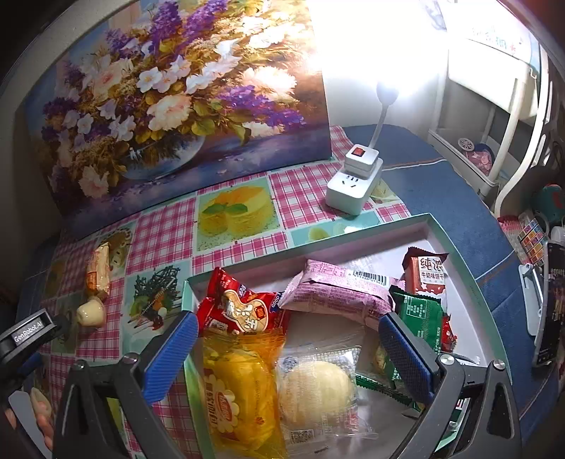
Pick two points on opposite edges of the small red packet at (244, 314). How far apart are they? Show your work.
Real size ~ 7.9 cm
Edge pixels: (204, 298), (286, 331)
Apparent size = sqrt((286 - 204)**2 + (331 - 298)**2) = 88 px
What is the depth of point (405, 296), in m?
0.14
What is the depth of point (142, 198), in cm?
31.9
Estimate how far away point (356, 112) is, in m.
0.39
